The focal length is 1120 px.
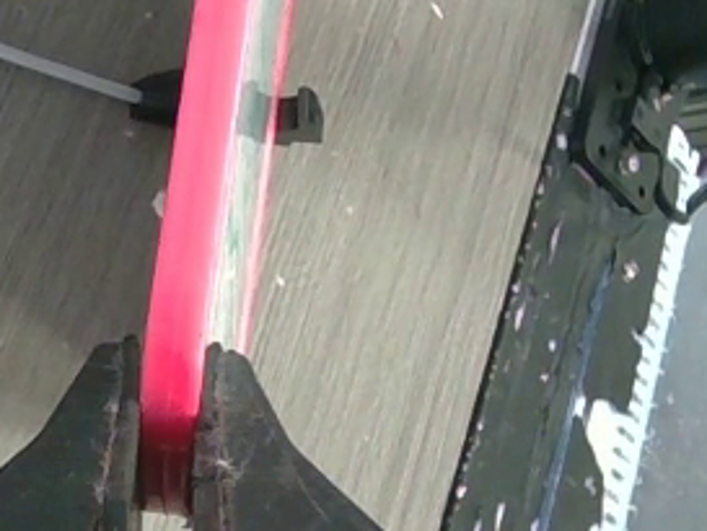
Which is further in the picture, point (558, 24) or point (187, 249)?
point (558, 24)

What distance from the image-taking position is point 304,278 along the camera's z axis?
441 millimetres

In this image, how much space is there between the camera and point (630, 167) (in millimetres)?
604

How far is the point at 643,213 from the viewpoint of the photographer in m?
0.613

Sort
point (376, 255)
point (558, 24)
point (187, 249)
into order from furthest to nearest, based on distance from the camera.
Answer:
point (558, 24)
point (376, 255)
point (187, 249)

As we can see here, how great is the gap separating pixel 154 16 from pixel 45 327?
0.120m

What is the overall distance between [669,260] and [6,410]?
412 mm

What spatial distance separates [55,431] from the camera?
0.106 metres

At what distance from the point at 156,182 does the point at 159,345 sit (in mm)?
279

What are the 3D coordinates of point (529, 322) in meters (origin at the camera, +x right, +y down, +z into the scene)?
(0.080, 0.027, 0.546)

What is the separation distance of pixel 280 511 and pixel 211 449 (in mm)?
16

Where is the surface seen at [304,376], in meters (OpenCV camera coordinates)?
(-0.020, 0.043, 0.439)

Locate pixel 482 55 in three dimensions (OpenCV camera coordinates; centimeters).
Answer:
(5.8, -9.8, 53.5)

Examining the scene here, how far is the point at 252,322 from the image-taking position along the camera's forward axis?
421mm

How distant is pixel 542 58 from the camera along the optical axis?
0.571m

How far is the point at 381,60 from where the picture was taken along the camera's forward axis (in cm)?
48.3

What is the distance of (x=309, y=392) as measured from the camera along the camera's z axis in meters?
0.441

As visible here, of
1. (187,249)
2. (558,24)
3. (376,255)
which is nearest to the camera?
(187,249)

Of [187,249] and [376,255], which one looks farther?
[376,255]

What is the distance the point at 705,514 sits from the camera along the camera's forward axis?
2.146 feet

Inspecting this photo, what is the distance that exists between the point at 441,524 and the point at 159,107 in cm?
22.5

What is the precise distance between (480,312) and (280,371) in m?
0.126
